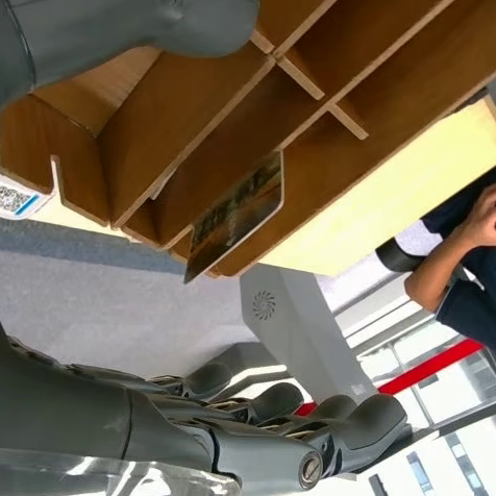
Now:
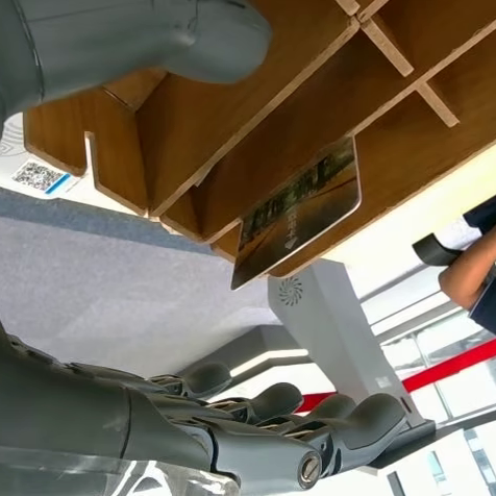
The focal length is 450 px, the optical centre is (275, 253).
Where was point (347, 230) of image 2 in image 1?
[285, 231]
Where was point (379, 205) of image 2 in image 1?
[309, 208]
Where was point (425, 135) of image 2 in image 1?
[343, 149]
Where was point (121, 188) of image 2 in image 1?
[85, 202]
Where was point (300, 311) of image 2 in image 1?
[274, 323]
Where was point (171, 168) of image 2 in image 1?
[128, 184]
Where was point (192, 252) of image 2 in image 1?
[164, 273]
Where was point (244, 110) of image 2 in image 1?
[187, 132]
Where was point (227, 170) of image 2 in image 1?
[179, 184]
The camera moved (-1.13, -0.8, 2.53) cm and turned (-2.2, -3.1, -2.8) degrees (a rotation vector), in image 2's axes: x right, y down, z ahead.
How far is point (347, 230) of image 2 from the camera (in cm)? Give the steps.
Match in image 1: (285, 231)
Lens distortion: small
With the camera's turn undone = (285, 231) rotated by (2.2, 3.1, 2.8) degrees = (311, 215)
Parallax in x = 311 - 347 = -36 px
Pixels from centre = 311 - 275 = 36 px
Depth = (focal length × move right - pixels from centre × move ahead) / parallax = (450 × (-1.13) - 36 × 2.53) / (-36) = (-508.5 - 91.08) / (-36) = -599.58 / (-36) = 16.7 cm
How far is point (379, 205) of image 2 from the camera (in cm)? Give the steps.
Match in image 1: (309, 208)
Lens distortion: small
With the camera's turn undone = (309, 208) rotated by (2.2, 3.1, 2.8) degrees = (336, 193)
Parallax in x = 336 - 379 = -43 px
Pixels from centre = 336 - 275 = 61 px
Depth = (focal length × move right - pixels from centre × move ahead) / parallax = (450 × (-1.13) - 61 × 2.53) / (-43) = (-508.5 - 154.33) / (-43) = -662.83 / (-43) = 15.4 cm
